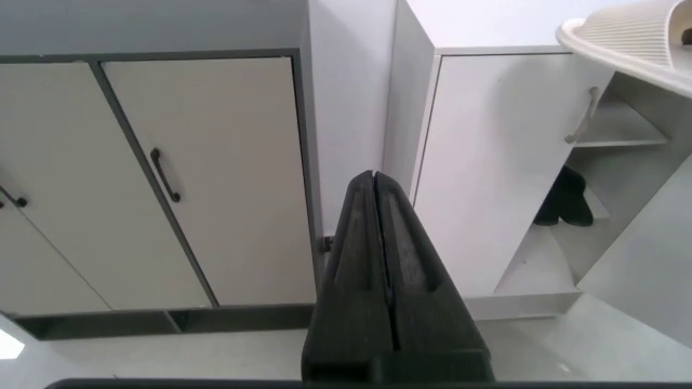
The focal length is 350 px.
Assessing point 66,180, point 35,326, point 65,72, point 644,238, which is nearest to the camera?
point 65,72

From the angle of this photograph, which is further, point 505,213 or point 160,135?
point 505,213

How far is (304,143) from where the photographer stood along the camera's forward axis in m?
0.502

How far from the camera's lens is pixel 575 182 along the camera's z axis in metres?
0.835

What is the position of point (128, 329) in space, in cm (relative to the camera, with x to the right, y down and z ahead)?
(-58.1, 34.8, 96.8)

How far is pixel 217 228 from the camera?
645 mm

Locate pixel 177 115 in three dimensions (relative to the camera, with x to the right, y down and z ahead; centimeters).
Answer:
(-21.7, -11.3, 47.2)

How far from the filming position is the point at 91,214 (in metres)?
0.614

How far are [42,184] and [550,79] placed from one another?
29.85 inches

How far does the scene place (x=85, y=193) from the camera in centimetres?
57.9

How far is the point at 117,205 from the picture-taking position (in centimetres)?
60.0

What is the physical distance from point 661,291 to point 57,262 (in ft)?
4.156

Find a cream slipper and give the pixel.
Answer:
[638,31]

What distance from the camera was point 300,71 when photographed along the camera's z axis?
16.93 inches

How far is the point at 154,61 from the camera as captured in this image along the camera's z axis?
1.377 feet

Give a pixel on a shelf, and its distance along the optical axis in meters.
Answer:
[634, 136], 0.639 meters

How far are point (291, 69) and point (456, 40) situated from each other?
7.87 inches

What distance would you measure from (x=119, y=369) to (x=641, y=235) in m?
1.266

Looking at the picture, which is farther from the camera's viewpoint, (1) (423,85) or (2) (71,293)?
(2) (71,293)
